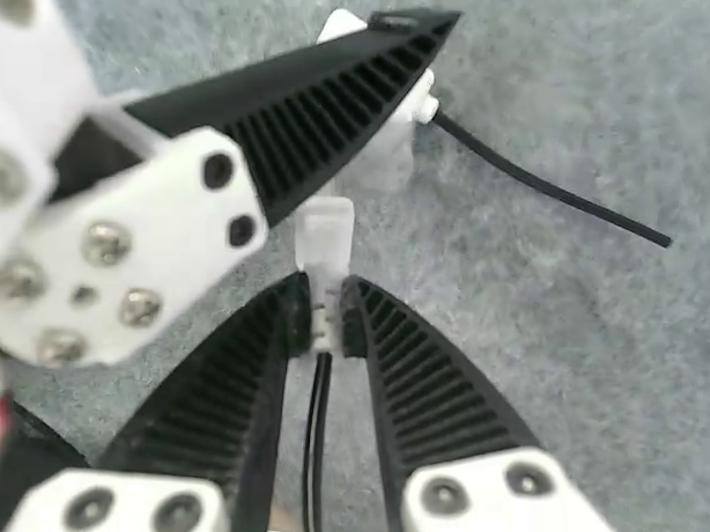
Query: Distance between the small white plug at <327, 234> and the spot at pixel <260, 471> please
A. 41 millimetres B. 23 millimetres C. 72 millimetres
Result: C. 72 millimetres
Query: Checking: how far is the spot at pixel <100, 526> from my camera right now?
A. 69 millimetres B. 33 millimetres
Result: A. 69 millimetres
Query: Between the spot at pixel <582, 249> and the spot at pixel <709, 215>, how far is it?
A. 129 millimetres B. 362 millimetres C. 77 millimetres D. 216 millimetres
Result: C. 77 millimetres
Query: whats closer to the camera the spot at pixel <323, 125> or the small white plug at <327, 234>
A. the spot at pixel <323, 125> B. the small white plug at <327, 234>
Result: A. the spot at pixel <323, 125>
